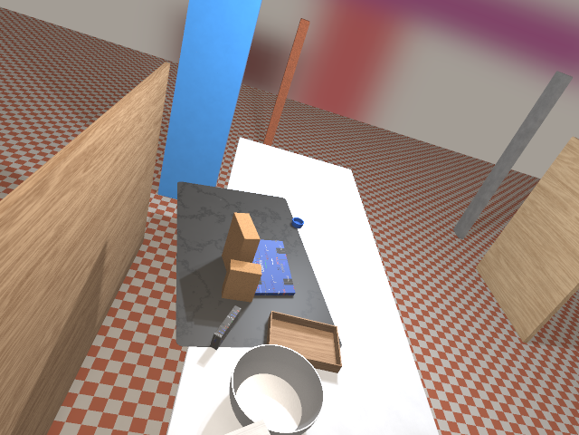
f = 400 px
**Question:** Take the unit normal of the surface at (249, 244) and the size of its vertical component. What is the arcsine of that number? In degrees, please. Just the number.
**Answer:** 1

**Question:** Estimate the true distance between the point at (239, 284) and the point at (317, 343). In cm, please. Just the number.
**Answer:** 23.4

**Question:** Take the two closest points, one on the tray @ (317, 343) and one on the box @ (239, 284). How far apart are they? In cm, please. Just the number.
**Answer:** 5.9

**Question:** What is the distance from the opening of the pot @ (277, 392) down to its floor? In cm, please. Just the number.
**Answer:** 6.6

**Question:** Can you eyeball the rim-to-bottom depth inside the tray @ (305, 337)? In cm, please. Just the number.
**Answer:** 2.3

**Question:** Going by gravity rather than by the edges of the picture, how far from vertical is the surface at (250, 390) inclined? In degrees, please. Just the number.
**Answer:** 90

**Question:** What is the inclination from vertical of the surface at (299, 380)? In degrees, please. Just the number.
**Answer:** 24

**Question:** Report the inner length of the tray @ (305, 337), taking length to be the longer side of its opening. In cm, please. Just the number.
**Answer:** 16.3

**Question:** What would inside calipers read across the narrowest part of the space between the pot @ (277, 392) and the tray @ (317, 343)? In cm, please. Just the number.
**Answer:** 2.8

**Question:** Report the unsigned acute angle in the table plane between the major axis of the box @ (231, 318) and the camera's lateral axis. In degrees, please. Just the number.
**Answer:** 70

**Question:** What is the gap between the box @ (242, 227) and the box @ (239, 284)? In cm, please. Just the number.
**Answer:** 1.8

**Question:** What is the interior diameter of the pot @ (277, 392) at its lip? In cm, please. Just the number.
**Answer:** 17.4

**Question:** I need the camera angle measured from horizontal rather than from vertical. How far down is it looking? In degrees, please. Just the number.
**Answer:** 31

